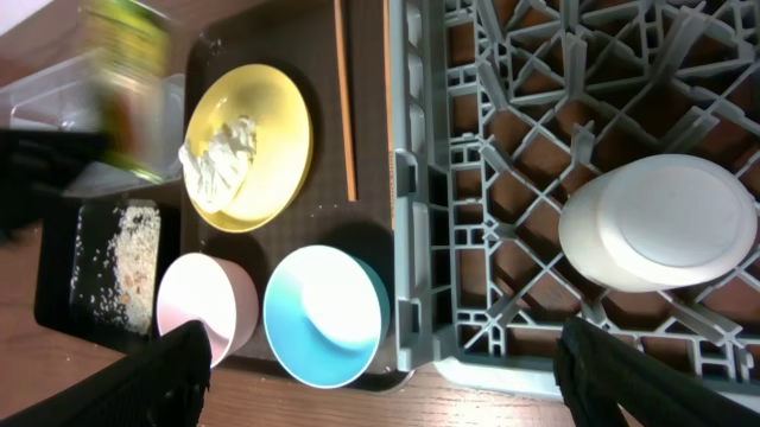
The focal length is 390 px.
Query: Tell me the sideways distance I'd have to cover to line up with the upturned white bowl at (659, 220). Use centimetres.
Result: right 12.1 centimetres
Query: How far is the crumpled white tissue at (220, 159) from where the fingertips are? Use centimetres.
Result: about 37.4 centimetres
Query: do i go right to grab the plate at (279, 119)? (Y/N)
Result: N
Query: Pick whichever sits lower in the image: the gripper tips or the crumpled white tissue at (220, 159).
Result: the gripper tips
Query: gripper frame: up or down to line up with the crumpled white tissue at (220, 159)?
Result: down
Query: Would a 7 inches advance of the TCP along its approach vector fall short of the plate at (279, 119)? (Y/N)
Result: Y
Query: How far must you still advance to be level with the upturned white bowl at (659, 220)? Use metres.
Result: about 0.076 metres
